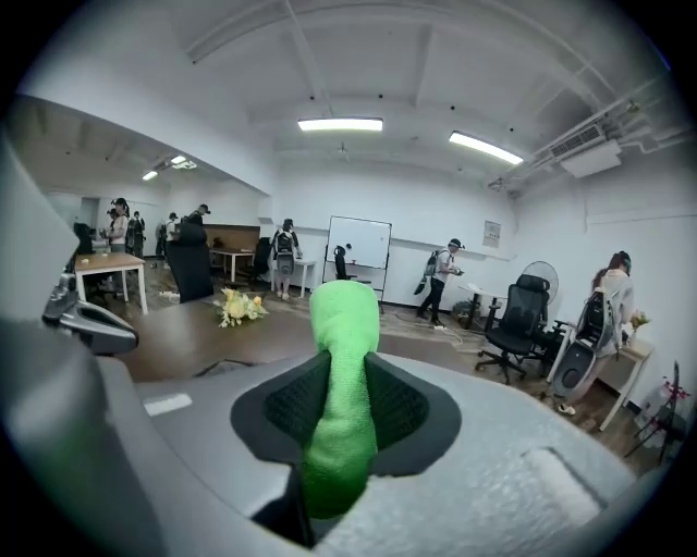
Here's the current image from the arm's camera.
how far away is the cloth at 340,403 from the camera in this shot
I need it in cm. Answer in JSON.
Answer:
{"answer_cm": 8.7}
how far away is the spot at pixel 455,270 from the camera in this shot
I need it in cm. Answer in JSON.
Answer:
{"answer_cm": 234.5}
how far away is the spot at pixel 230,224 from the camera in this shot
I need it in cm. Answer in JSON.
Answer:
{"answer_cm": 367.2}
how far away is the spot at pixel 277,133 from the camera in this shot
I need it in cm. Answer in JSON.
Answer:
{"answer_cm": 244.8}
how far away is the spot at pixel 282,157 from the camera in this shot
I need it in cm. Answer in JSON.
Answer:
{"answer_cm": 310.5}
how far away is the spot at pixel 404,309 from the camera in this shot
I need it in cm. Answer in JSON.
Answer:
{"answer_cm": 321.9}
